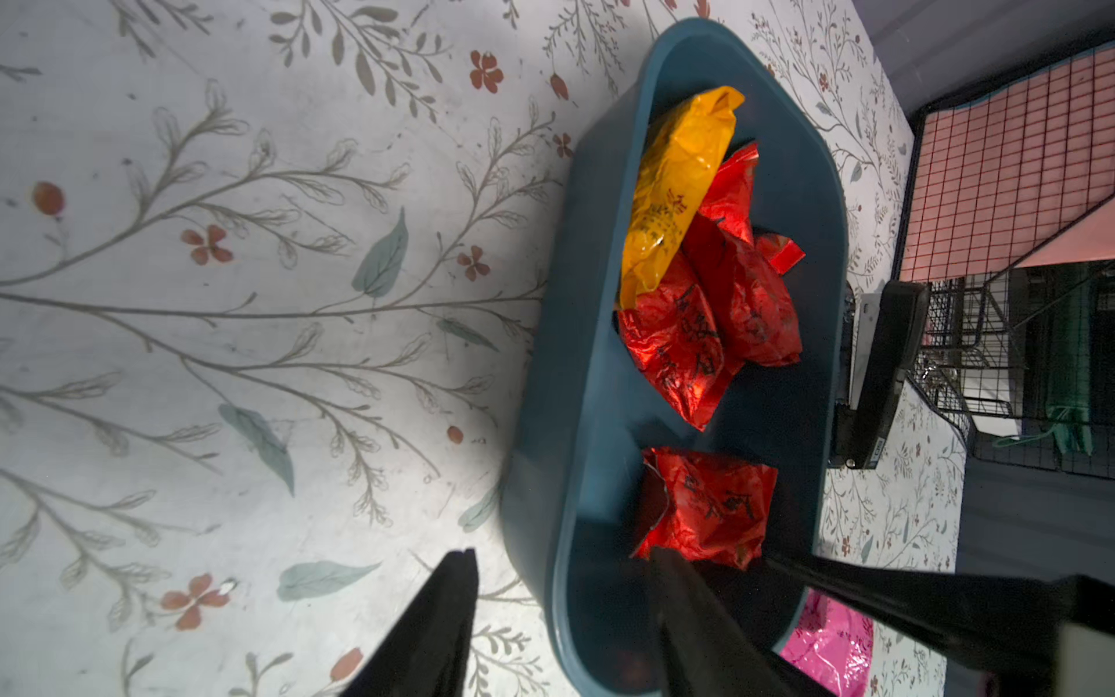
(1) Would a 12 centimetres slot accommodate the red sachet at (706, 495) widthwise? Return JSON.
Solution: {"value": true}
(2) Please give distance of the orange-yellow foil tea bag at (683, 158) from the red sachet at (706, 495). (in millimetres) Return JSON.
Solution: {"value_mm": 148}
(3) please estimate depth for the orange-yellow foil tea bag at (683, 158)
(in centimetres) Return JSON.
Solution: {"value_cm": 15.1}
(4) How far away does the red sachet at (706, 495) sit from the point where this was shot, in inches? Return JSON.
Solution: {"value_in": 7.7}
